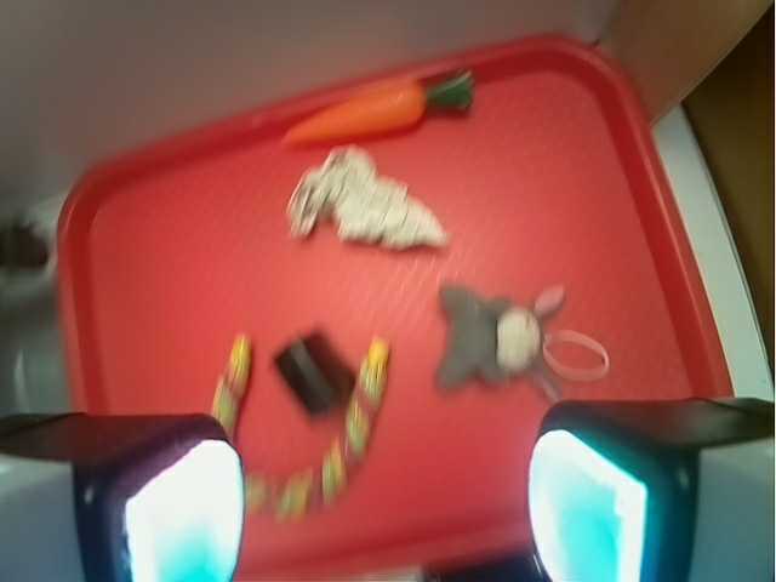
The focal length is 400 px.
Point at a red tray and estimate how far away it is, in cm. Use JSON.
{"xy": [546, 184], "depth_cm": 26.0}
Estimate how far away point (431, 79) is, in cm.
26.6
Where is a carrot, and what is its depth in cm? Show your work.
Pixel: (392, 108)
Edges: (297, 123), (470, 93)
Size in the image = sqrt((470 - 297)^2 + (123 - 93)^2) = 176 px
Real size: about 12.0 cm
Depth = focal length * real size / size in the image = 400 * 12.0 / 176 = 27.3 cm
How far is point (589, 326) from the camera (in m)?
0.248
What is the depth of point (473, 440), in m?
0.248
